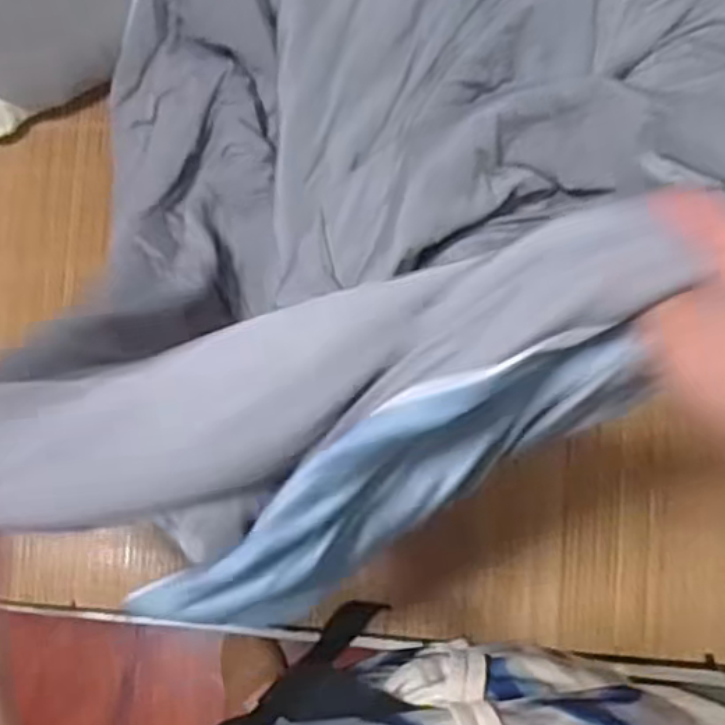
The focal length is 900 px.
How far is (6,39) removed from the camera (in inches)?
36.99

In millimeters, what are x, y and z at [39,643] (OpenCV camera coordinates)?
(-468, 405, 1206)

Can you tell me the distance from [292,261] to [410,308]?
0.453m

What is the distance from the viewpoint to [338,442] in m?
0.448

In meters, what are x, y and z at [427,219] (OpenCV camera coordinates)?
(0.052, -0.123, 0.862)

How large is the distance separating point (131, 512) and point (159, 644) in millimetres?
871

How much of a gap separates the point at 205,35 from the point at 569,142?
368mm

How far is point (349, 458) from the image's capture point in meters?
0.451

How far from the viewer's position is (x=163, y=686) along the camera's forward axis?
1259 millimetres

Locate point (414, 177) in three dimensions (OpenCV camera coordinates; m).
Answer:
(0.041, -0.160, 0.870)

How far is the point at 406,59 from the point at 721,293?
24.49 inches

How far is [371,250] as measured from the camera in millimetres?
855

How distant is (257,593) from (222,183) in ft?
1.670

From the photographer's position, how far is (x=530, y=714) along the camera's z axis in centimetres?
30.8

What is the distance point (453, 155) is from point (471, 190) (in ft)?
0.115

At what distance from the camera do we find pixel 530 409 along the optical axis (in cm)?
46.6

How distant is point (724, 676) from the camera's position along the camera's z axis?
0.847 metres

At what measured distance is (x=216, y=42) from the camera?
951mm
